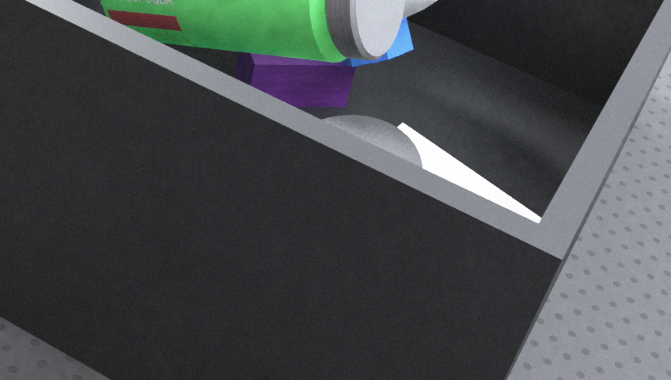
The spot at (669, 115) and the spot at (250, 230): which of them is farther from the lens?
the spot at (669, 115)
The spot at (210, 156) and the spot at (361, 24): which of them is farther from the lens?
the spot at (361, 24)
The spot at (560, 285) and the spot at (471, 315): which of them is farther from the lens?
the spot at (560, 285)
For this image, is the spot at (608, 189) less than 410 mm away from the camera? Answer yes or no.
no
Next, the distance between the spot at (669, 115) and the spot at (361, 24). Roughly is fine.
363 mm
